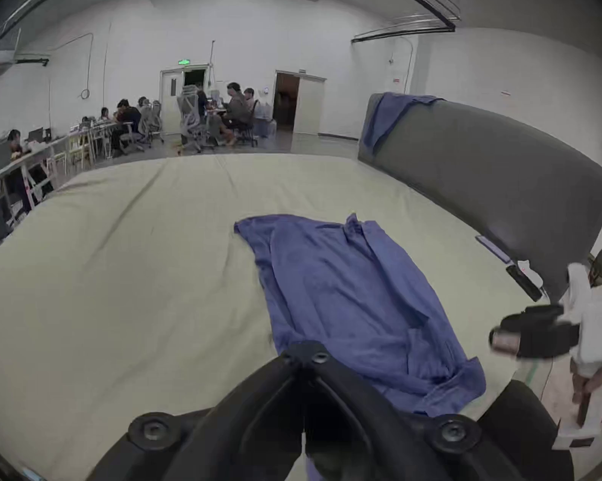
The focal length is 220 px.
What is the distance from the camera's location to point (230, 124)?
355.3cm

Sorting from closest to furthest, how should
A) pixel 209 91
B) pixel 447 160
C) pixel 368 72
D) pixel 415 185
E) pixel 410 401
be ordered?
pixel 410 401
pixel 447 160
pixel 415 185
pixel 209 91
pixel 368 72

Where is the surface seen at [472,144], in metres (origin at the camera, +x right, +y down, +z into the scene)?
(0.717, -0.413, 0.664)

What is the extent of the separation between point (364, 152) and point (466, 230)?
2.945ft

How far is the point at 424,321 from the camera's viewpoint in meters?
0.292

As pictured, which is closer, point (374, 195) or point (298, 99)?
point (374, 195)

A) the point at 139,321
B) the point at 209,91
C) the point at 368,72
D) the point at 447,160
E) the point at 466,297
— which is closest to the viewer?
the point at 139,321

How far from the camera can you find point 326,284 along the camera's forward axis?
0.373 meters

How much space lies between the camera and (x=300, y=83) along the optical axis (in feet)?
19.109

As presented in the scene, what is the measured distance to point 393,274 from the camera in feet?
1.240

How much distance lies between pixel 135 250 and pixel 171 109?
22.916 feet

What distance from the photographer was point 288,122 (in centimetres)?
671.7

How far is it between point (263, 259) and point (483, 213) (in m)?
0.866

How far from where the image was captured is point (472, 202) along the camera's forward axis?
28.01 inches

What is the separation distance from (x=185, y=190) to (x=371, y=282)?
0.658m

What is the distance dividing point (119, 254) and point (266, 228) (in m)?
0.351

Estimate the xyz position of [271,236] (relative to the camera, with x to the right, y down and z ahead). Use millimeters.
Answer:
(-62, -8, 458)

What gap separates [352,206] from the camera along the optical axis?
2.312ft

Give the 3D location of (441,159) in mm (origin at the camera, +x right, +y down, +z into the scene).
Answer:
(655, -387, 828)

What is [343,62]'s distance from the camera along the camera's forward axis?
566.4 centimetres

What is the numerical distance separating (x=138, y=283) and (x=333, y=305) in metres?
0.354

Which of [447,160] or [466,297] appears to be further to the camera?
[447,160]

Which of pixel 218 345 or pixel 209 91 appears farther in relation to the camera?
pixel 209 91
